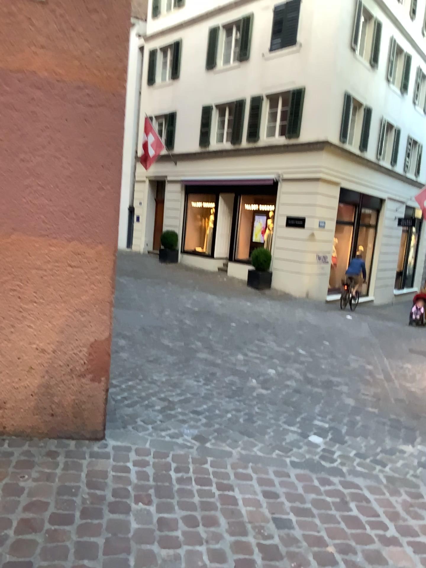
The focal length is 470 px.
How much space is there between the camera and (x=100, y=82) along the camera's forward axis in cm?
234

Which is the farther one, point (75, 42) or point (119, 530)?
point (75, 42)

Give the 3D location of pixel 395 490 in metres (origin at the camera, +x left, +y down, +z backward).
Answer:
(-0.94, 1.09, -2.43)

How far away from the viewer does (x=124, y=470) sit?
7.44ft

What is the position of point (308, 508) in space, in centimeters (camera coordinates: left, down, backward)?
(-44, 106, -217)

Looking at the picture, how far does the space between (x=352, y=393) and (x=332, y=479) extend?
1.86 m

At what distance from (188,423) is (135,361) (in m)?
1.49

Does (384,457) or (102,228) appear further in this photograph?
(384,457)

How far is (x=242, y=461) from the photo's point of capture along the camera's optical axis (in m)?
2.52

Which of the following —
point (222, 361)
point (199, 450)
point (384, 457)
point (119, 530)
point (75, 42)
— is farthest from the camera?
point (222, 361)

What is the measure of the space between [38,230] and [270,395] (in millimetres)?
2278

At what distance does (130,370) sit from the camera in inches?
157

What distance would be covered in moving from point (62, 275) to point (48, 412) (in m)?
0.73

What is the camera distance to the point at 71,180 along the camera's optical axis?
7.77ft

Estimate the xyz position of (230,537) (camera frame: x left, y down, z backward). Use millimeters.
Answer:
(-76, 1055, -1924)

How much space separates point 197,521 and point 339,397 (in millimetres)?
2308

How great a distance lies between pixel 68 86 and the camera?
2.31 m

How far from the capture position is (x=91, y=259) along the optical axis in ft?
8.00

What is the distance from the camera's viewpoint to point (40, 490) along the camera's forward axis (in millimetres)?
2018

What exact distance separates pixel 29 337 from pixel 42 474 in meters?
0.67

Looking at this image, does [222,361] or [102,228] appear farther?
[222,361]

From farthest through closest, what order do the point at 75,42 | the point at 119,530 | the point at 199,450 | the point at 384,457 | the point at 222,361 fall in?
the point at 222,361
the point at 384,457
the point at 199,450
the point at 75,42
the point at 119,530

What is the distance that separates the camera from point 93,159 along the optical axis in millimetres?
2375
